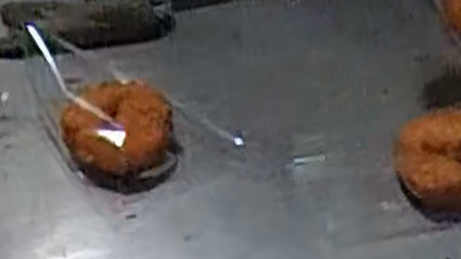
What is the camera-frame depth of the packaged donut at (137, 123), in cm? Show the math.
Edge pixels: (60, 136), (174, 136)
Real span parallel to the image plane ~ 9.3 cm
Span in pixels = 174 - 60 = 114 px
Focal length ~ 930 px
Depth = focal length * real span / span in pixels = 930 * 9.3 / 114 = 75.9 cm
